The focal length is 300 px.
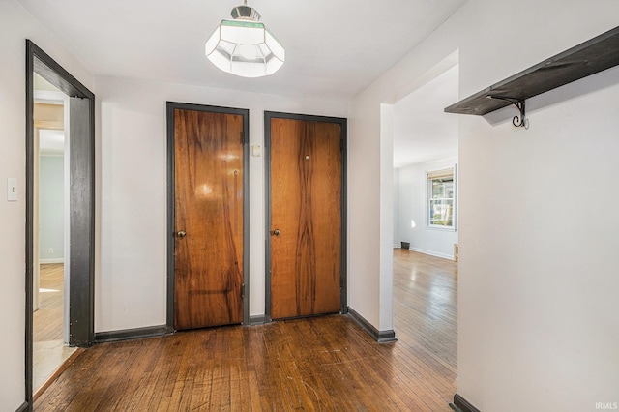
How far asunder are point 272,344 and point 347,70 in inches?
102

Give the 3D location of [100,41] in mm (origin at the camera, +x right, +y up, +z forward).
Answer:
(-1551, 1221, 2207)

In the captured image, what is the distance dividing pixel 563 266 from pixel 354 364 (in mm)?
1675

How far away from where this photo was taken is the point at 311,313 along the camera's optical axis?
3396 mm

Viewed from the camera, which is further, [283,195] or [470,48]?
[283,195]

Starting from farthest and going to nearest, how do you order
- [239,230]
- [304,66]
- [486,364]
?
[239,230] > [304,66] > [486,364]

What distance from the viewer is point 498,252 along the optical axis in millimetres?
1608

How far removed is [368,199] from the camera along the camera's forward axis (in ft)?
10.1

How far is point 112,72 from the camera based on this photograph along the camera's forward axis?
271 cm

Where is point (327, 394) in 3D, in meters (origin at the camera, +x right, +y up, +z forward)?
(0.12, -1.27, 2.01)

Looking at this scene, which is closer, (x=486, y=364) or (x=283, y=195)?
(x=486, y=364)

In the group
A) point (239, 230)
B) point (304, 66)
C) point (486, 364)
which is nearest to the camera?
point (486, 364)

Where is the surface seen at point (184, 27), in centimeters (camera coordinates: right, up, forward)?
(-85, 122, 203)

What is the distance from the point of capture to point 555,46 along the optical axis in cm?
130

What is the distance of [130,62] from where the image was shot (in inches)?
99.7

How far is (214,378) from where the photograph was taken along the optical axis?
2.19 meters

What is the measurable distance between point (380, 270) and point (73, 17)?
301cm

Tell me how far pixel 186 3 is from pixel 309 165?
6.25ft

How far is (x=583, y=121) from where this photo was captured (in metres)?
1.21

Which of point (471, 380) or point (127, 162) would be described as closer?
point (471, 380)

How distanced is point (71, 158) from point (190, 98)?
118 centimetres

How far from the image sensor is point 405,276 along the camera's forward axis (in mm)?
5469

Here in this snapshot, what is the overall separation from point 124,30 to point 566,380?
10.5ft
